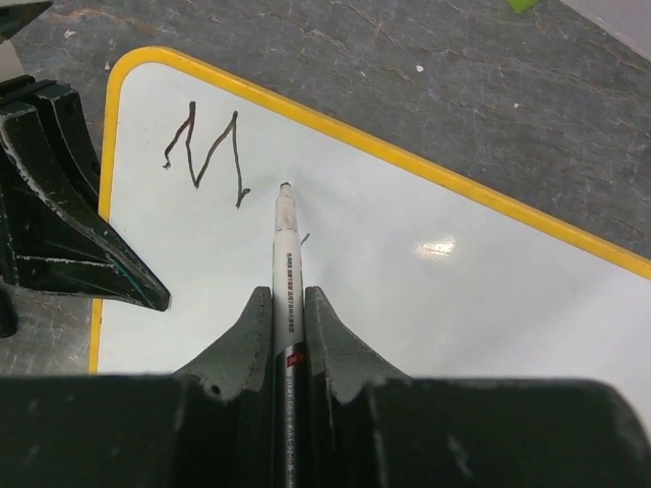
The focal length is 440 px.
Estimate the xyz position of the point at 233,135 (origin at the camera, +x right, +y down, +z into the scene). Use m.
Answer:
(-0.039, -0.046, 0.183)

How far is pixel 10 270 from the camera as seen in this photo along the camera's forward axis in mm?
218

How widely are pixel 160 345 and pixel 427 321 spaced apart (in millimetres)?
164

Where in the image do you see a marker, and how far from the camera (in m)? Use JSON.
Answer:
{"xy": [285, 239], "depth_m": 0.150}

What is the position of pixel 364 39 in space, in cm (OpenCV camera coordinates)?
(3.6, -19.4, 41.8)

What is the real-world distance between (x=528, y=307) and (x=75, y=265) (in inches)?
8.86

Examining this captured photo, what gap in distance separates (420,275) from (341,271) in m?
0.036

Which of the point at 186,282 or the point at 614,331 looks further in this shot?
the point at 186,282

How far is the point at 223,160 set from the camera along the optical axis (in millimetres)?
190

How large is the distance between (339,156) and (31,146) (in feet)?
0.450

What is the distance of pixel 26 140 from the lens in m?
0.184

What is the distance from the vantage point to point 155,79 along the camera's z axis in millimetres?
176

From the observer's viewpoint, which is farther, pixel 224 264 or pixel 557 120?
pixel 557 120

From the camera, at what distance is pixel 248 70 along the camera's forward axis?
399 mm

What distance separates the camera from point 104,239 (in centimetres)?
21.6

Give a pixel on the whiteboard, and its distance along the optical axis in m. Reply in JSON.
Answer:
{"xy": [477, 305], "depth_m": 0.202}

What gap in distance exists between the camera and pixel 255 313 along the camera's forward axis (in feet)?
0.367

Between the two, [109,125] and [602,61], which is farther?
[602,61]

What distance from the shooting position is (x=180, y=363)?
27.4 cm
